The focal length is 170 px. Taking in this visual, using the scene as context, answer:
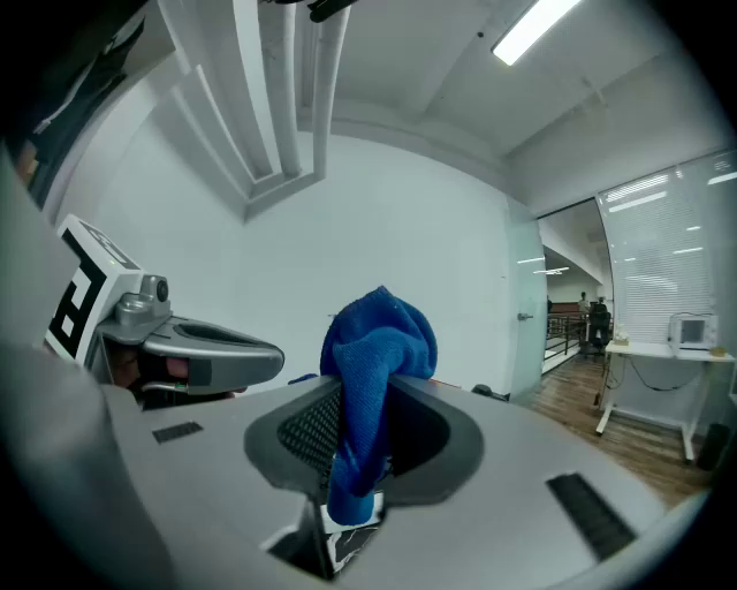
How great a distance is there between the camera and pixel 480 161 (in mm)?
1741

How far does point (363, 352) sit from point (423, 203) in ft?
5.124

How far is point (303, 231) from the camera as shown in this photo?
1118 mm

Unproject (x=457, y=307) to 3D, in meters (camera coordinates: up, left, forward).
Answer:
(-0.136, -0.746, 1.371)

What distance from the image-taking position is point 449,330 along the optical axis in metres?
1.336

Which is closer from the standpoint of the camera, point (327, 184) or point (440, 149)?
point (327, 184)

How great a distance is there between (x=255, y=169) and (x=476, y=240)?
2003 millimetres

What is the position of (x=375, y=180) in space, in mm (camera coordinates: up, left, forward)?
(902, -54, 1277)

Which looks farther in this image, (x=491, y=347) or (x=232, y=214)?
(x=491, y=347)

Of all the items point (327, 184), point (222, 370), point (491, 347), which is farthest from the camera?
point (491, 347)

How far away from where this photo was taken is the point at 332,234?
1162 millimetres

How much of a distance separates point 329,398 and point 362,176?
1529 mm

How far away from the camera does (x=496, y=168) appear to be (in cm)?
180.1

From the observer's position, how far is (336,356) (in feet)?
0.322

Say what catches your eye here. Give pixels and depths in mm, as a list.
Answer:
- cloth (374,370): 90 mm

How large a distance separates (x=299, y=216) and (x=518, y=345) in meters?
2.414

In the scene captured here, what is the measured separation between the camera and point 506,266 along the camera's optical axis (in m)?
1.597

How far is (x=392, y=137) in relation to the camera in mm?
1397
